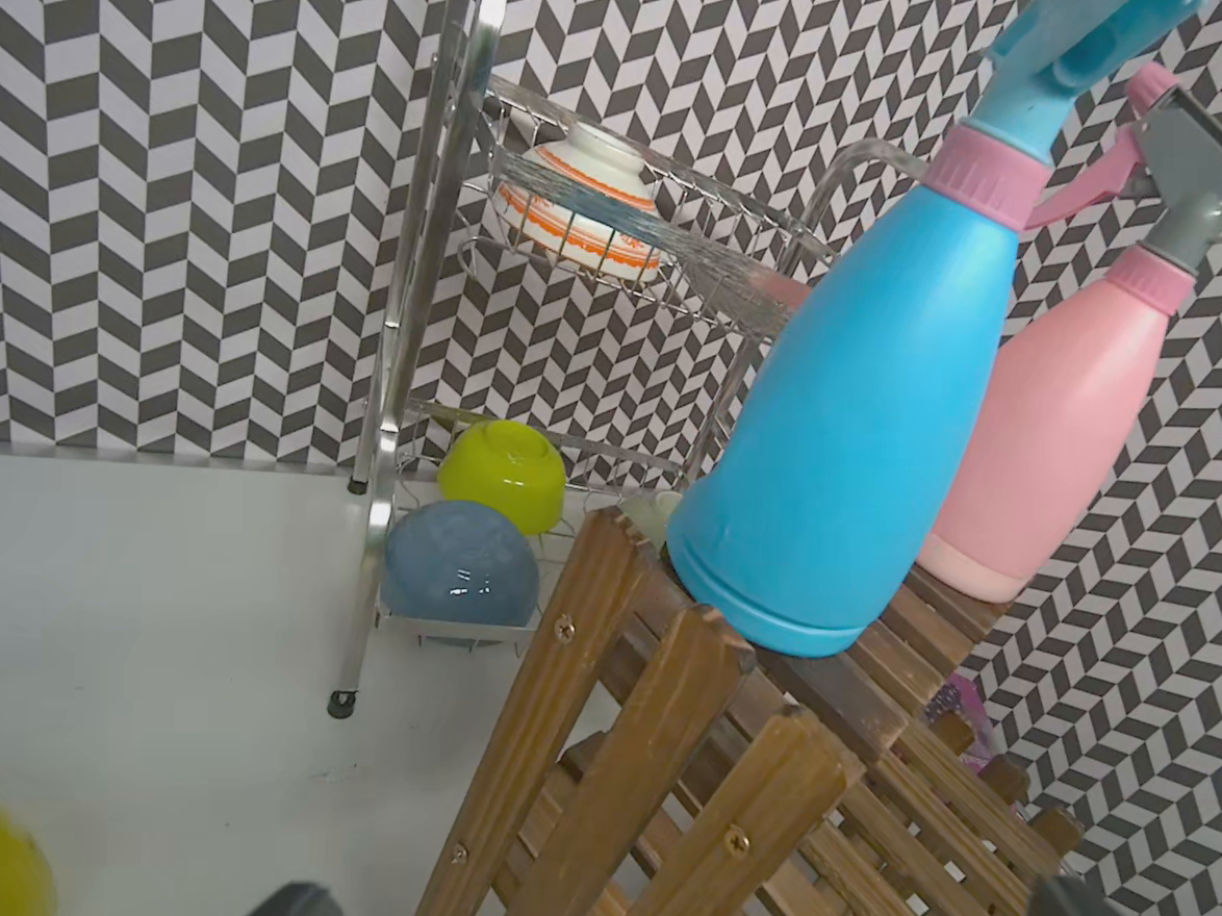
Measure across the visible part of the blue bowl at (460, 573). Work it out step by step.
Actual size ≈ 8.0 cm
Edges: (457, 621), (467, 502)
Size in pixels = sqrt((467 - 457)^2 + (621 - 502)^2) = 119 px
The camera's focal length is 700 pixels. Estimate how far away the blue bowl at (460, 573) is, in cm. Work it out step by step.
Depth = focal length * actual size / size in pixels = 700 * 8.0 / 119 = 47.1 cm
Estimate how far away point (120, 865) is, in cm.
34.7
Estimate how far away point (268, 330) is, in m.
0.554
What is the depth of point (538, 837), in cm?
29.0
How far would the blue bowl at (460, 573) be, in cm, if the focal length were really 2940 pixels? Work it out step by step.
Depth = focal length * actual size / size in pixels = 2940 * 8.0 / 119 = 197.6 cm
